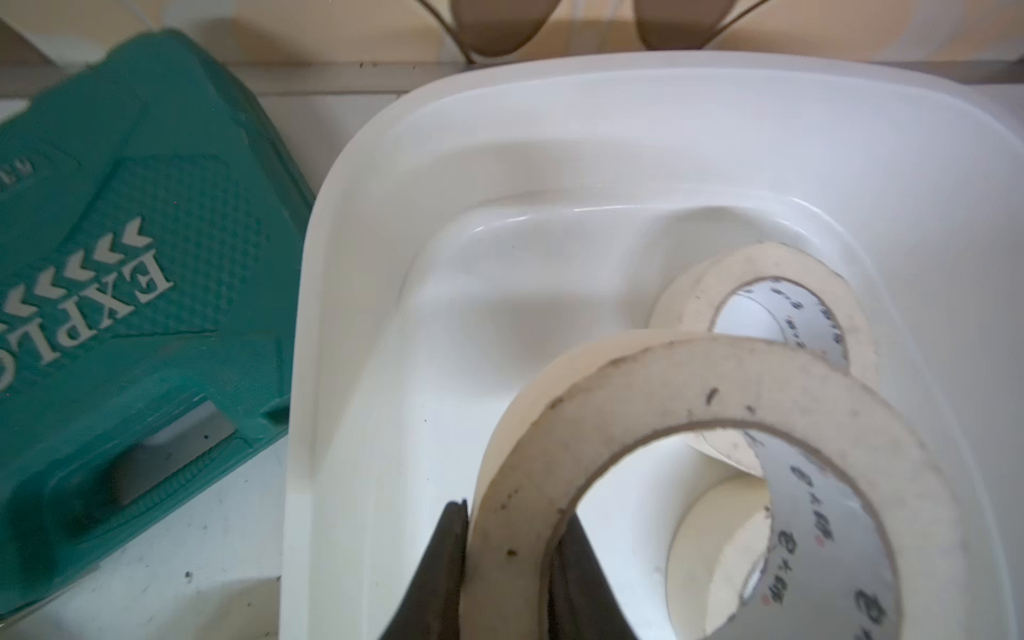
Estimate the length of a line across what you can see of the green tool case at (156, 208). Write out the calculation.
True span ≈ 21.7 cm
Edge pixels: (156, 33), (156, 521)
Span in pixels = 521 - 33 = 488 px
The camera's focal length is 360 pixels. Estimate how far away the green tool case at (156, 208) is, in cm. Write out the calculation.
Distance from the camera = focal length · true span / span in pixels = 360 · 21.7 / 488 = 16.0 cm
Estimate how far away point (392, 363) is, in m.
0.205
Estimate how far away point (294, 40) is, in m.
0.228
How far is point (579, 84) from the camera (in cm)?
15.2
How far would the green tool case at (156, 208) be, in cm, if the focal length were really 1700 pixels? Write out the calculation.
Distance from the camera = focal length · true span / span in pixels = 1700 · 21.7 / 488 = 75.6 cm
